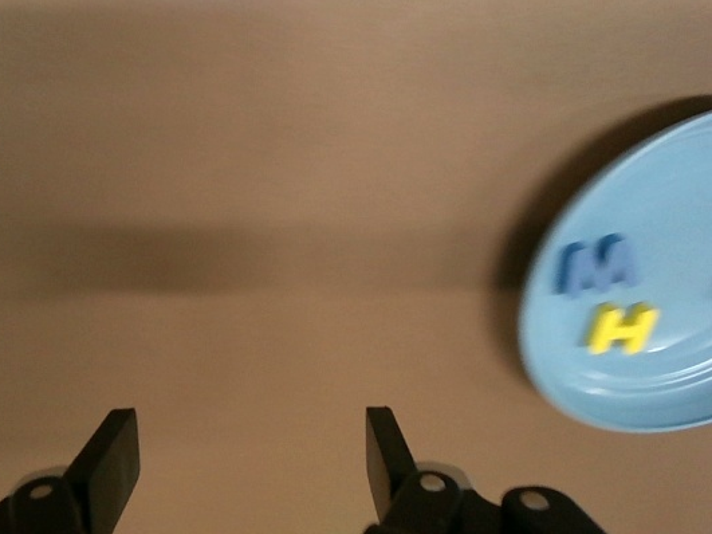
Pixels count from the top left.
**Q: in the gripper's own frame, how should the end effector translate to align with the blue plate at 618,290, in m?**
Right by 0.196 m and up by 0.015 m

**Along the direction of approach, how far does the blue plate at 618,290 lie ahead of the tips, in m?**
About 0.122 m

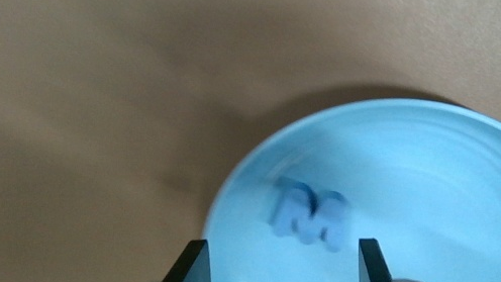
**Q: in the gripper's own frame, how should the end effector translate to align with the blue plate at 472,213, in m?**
Right by 0.096 m and up by 0.002 m

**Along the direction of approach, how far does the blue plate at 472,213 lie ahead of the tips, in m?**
About 0.038 m

